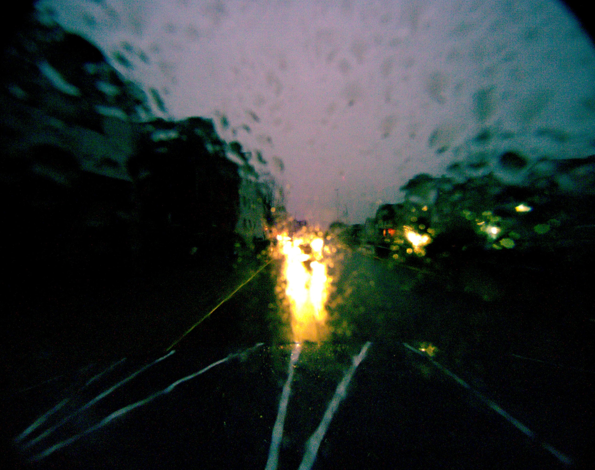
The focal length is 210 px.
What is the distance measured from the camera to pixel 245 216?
24516 millimetres

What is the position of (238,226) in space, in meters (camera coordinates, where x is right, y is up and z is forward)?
(-6.47, 1.17, 22.50)

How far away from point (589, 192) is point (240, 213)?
29057 mm

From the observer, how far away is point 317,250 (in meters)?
15.6

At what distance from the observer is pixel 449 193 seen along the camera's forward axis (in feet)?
106

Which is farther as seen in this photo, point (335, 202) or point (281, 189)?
point (335, 202)

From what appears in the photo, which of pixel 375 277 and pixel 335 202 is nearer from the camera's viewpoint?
pixel 375 277

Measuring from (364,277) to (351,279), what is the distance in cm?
57

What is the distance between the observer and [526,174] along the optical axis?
2010cm

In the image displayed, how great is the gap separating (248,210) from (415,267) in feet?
67.3

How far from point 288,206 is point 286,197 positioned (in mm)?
981

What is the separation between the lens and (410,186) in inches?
1758

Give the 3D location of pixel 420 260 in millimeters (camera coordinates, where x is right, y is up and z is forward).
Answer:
(5291, -992, 9088)

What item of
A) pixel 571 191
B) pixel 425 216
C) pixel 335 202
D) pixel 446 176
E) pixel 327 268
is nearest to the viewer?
pixel 327 268

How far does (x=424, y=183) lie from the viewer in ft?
138

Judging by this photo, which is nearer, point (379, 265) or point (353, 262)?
point (379, 265)

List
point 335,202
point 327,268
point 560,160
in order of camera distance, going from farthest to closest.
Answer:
point 335,202, point 560,160, point 327,268

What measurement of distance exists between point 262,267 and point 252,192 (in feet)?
58.7

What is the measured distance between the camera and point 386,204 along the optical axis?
7850cm

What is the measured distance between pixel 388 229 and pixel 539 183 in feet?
172

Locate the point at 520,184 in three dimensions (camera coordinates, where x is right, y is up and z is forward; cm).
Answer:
(2242, 529, 2111)

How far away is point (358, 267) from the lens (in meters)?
10.2

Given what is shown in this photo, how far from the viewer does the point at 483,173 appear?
7.04 metres
